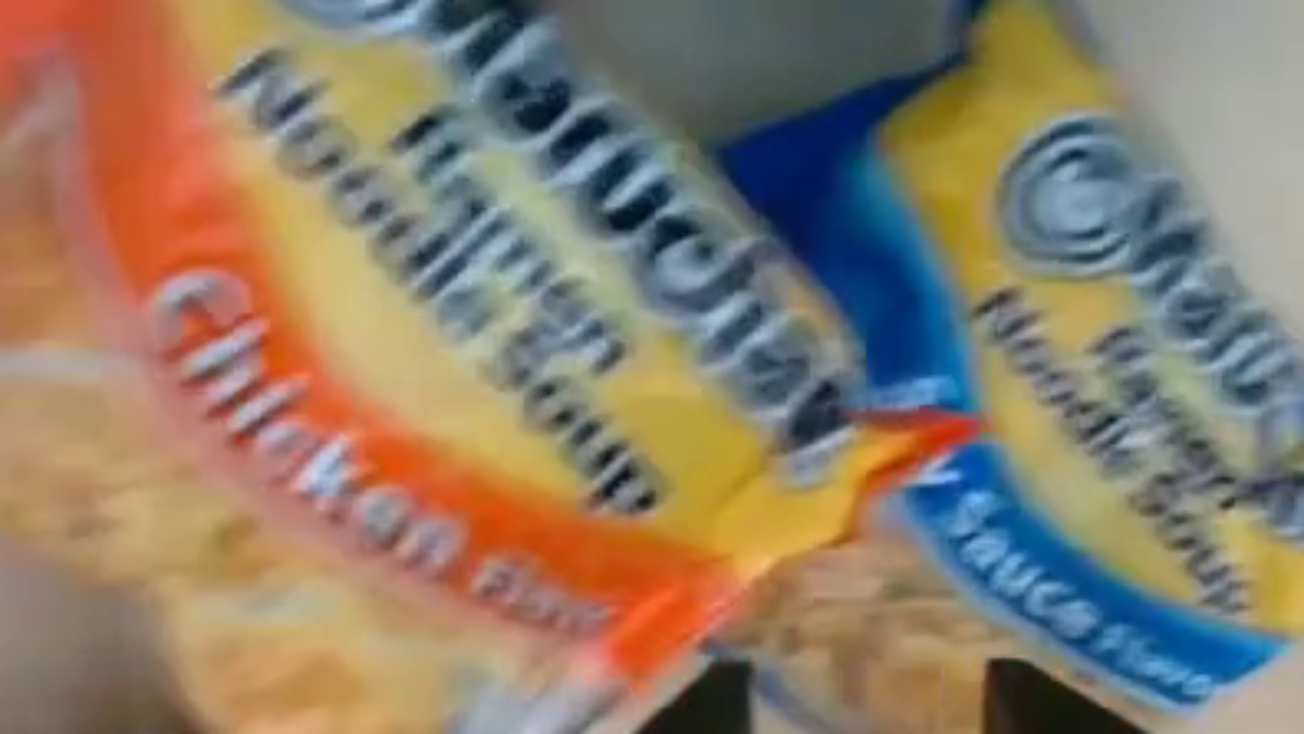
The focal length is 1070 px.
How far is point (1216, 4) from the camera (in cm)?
18.3
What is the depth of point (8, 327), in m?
0.11
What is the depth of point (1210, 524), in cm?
17.5
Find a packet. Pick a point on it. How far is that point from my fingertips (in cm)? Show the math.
Where the fingertips would meet: at (890, 696), depth ≈ 10.9 cm
Packet: at (1127, 541), depth ≈ 17.4 cm
Forward = object depth − fingertip depth = 17.4 − 10.9 = 6.5 cm
Right of the fingertips ≈ 4.5 cm
Down from the fingertips ≈ -1.4 cm
Distance = √(forward² + right² + down²) = √(6.5² + 4.5² + (-1.4)²) = 8.0 cm
